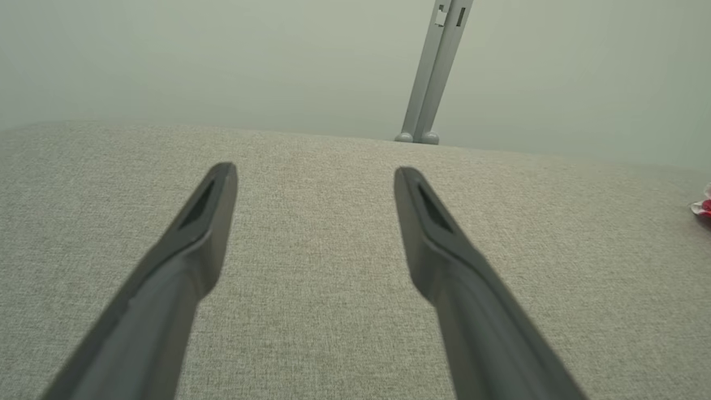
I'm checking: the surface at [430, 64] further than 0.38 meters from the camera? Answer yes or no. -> yes
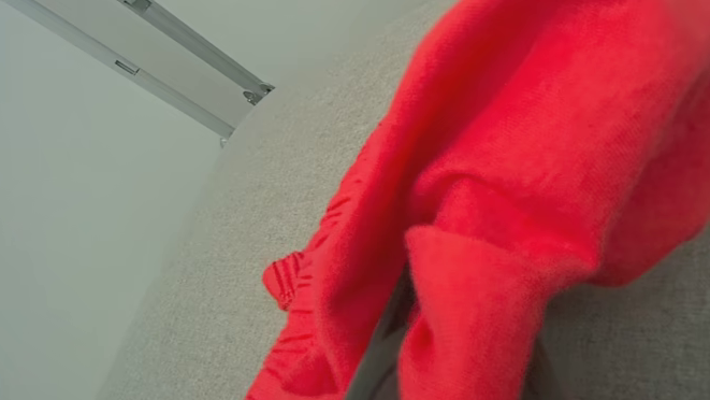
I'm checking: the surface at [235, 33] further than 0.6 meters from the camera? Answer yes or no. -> yes
